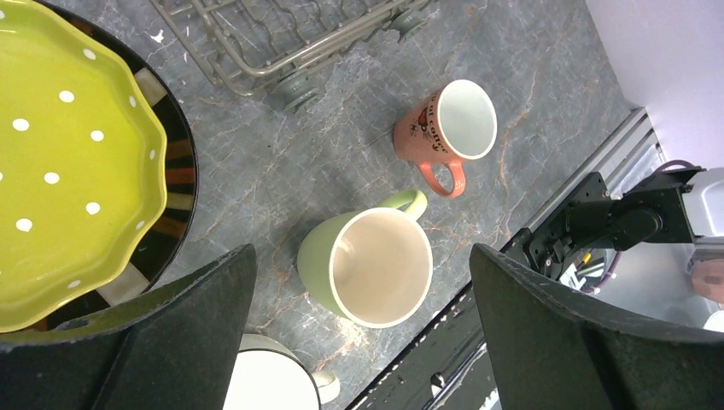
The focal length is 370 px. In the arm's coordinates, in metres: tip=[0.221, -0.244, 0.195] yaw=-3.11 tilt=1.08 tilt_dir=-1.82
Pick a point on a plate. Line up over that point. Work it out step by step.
Plate: at (81, 130)
Going straight down, the gripper lands at: (265, 254)
Gap right in the picture ≈ -0.127 m
Gap up in the picture ≈ 0.081 m
Picture right, in the arm's axes = (cos(yaw), sin(yaw)) = (cos(-3.11), sin(-3.11)) = (-1.000, -0.032)
Picture up, in the arm's axes = (-sin(yaw), cos(yaw)) = (0.032, -1.000)
Move = gap right × picture right + gap up × picture up = -0.127 × (-1.000, -0.032) + 0.081 × (0.032, -1.000) = (0.130, -0.077) m
Target = tip + move = (0.221, -0.244) + (0.130, -0.077) = (0.351, -0.321) m
Distance to move = √(0.130² + (-0.077)²) = 0.151 m
Already lined up (within 0.02 m)? 0.151 ≥ 0.02, so no
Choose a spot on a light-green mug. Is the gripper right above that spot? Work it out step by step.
Light-green mug: at (365, 252)
Going straight down, the gripper lands at: (265, 254)
Gap right in the picture ≈ 0.083 m
Gap up in the picture ≈ 0.001 m
Picture right, in the arm's axes = (cos(yaw), sin(yaw)) = (cos(-3.11), sin(-3.11)) = (-1.000, -0.032)
Picture up, in the arm's axes = (-sin(yaw), cos(yaw)) = (0.032, -1.000)
Move = gap right × picture right + gap up × picture up = 0.083 × (-1.000, -0.032) + 0.001 × (0.032, -1.000) = (-0.083, -0.004) m
Target = tip + move = (0.221, -0.244) + (-0.083, -0.004) = (0.138, -0.248) m
Distance to move = √((-0.083)² + (-0.004)²) = 0.083 m
Lined up (within 0.02 m)? 0.083 ≥ 0.02, so no
